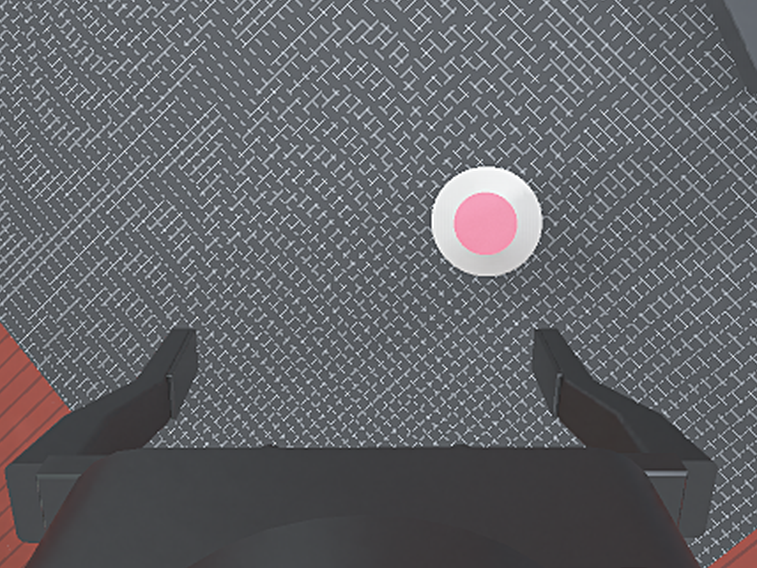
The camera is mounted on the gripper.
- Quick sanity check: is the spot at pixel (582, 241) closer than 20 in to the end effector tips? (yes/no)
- Yes.
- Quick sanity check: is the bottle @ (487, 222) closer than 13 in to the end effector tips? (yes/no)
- Yes.
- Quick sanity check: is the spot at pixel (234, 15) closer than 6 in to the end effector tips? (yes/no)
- No.
